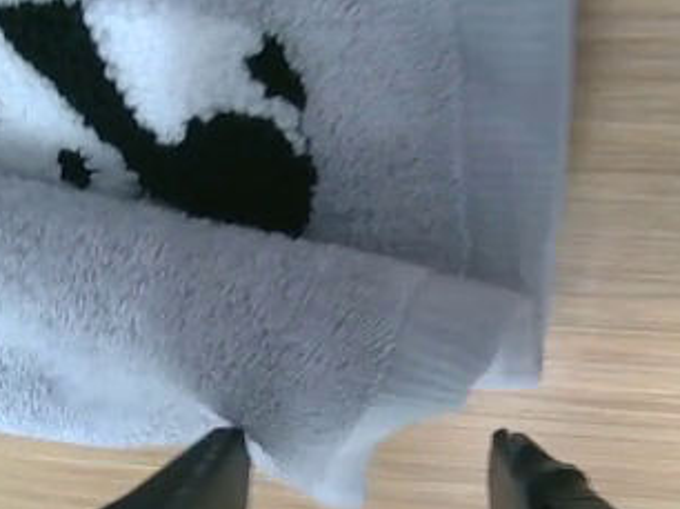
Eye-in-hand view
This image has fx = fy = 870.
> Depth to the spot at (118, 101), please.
145 millimeters
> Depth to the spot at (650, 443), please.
189 millimeters
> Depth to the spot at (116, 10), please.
135 millimeters
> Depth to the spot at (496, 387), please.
182 millimeters
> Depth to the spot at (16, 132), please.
153 millimeters
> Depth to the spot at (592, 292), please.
161 millimeters
